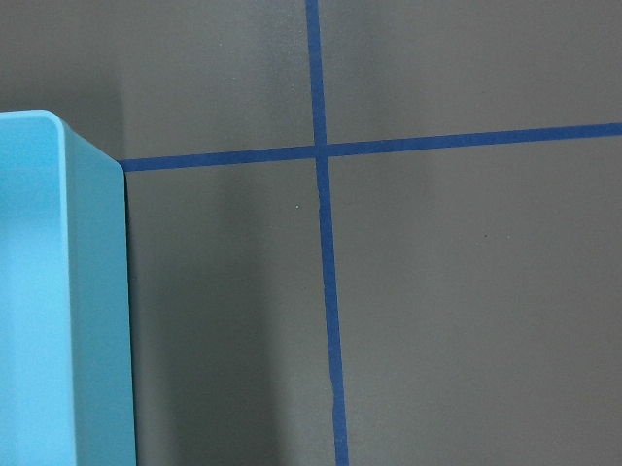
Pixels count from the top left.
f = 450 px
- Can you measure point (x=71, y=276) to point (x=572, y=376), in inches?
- 14.8 inches
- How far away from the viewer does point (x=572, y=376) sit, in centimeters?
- 36.0 centimeters
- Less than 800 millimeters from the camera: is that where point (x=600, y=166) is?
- yep
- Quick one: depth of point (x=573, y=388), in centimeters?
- 35.9 centimeters
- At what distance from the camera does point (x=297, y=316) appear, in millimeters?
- 368 millimeters
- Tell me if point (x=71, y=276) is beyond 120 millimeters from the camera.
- yep
